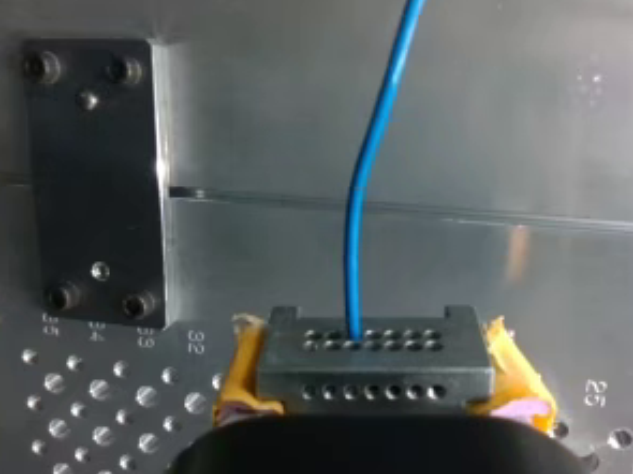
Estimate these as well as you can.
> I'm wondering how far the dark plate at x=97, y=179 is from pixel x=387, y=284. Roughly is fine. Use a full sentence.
A string stretched from pixel x=387, y=284 to the dark plate at x=97, y=179 would measure 11 cm.
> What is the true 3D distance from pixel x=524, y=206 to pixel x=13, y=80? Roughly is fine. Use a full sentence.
The real-world distance between pixel x=524, y=206 and pixel x=13, y=80 is approximately 18 cm.
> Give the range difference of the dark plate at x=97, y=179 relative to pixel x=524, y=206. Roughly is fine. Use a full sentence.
In this image, the dark plate at x=97, y=179 is behind pixel x=524, y=206 by roughly 4 cm.
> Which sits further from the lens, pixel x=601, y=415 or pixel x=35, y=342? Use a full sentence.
When pixel x=35, y=342 and pixel x=601, y=415 are compared by camera distance, the farther is pixel x=35, y=342.
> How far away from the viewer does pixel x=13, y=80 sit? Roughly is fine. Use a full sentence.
The distance from the camera to pixel x=13, y=80 is 24 cm.
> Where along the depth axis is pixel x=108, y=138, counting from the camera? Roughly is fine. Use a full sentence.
The distance between the lens and pixel x=108, y=138 is 23 cm.
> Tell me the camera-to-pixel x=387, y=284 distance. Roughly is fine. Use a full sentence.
Seen from the camera, pixel x=387, y=284 lies at a depth of 21 cm.
